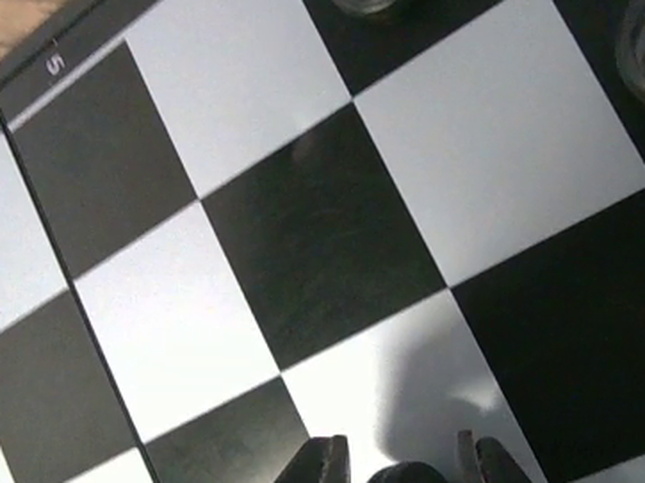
- Please give distance of pixel (177, 476) from pixel (328, 179). Use mm. Digits only.
= 59
- Please give distance of pixel (569, 205) from pixel (31, 239). Use mm. Digits only.
= 98
- Please give distance of pixel (499, 392) from pixel (70, 166). Use mm. Digits only.
= 85
- Of pixel (70, 166) and pixel (328, 179), which is a longer way from the camera?
= pixel (70, 166)
